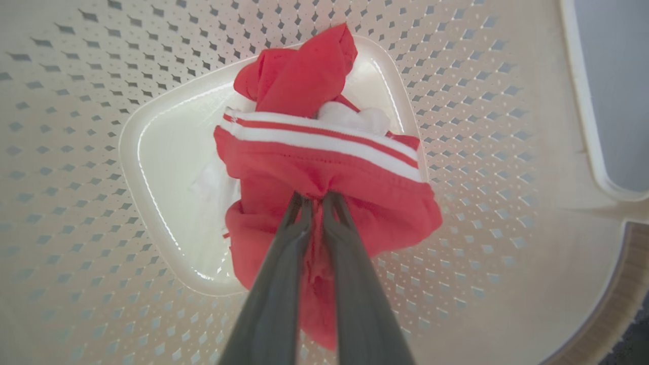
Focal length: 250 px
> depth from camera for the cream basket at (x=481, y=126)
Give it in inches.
6.8 inches
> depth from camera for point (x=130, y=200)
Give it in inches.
7.8 inches
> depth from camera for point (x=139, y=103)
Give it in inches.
7.6 inches
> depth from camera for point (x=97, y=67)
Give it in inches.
5.6 inches
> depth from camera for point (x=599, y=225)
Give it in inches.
4.5 inches
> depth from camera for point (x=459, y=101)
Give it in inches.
7.2 inches
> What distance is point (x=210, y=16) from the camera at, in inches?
5.7 inches
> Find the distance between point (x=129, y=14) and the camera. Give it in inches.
4.7 inches
